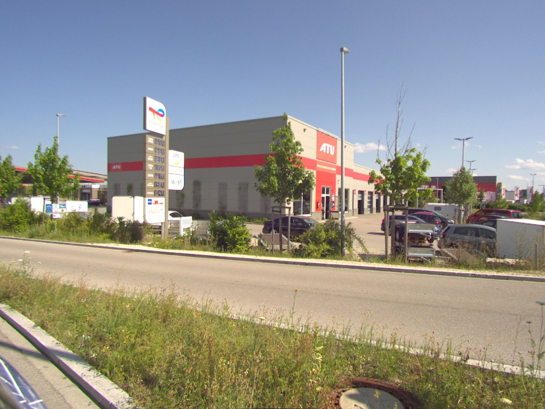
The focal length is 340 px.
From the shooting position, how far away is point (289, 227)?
1333cm

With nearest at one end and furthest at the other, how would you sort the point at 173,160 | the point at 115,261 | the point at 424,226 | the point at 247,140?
the point at 115,261, the point at 424,226, the point at 173,160, the point at 247,140

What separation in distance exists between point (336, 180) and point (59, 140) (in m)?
26.9

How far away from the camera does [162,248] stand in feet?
42.9

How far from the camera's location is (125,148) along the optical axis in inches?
1566

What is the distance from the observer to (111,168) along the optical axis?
4127 cm

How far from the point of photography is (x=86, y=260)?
10.5 m

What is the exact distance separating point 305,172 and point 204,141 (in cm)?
2275

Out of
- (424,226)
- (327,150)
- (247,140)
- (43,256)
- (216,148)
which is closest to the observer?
(43,256)

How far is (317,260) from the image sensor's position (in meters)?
9.43

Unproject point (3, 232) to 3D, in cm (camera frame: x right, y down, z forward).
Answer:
(-1640, 163, 2098)

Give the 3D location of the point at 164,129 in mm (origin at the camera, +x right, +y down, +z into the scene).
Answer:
(-5002, -3374, 15823)

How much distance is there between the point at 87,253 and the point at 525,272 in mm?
13361

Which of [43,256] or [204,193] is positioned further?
[204,193]

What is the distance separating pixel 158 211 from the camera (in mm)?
15518

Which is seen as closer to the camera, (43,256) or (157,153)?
(43,256)

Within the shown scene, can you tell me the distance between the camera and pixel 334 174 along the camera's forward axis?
38303 millimetres

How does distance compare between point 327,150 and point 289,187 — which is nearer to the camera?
point 289,187

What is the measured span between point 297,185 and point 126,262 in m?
6.45

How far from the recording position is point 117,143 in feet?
133

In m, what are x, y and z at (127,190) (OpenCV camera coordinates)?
(-16.70, -1.59, 39.51)

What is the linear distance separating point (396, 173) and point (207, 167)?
80.4ft

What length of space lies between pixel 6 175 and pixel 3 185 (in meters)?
1.18
